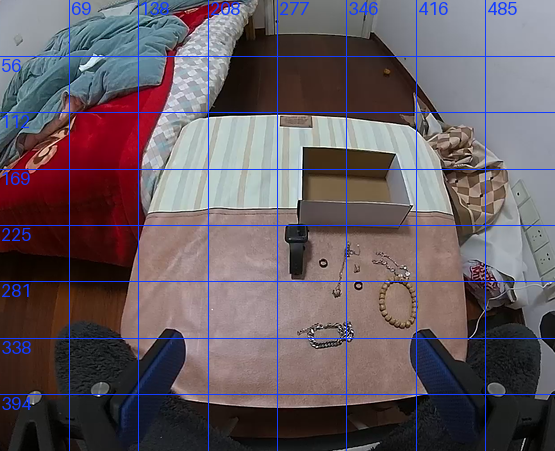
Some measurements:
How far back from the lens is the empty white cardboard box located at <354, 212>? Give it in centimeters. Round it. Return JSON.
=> {"value_cm": 42}
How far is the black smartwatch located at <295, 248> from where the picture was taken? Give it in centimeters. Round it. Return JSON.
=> {"value_cm": 39}
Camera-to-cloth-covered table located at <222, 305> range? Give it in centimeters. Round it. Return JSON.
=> {"value_cm": 40}
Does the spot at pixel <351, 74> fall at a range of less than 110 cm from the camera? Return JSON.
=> {"value": false}
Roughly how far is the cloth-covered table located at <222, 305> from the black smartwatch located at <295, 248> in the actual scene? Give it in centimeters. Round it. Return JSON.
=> {"value_cm": 14}
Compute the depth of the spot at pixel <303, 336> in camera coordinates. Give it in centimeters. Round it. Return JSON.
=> {"value_cm": 37}
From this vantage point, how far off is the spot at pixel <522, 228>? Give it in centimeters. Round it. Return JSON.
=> {"value_cm": 70}
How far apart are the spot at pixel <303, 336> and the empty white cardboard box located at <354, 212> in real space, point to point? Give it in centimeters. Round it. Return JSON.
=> {"value_cm": 21}
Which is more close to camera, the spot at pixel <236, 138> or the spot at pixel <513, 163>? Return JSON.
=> {"value": "spot at pixel <236, 138>"}
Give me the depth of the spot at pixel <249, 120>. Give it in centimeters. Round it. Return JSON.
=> {"value_cm": 62}
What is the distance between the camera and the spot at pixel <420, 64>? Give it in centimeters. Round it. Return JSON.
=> {"value_cm": 135}
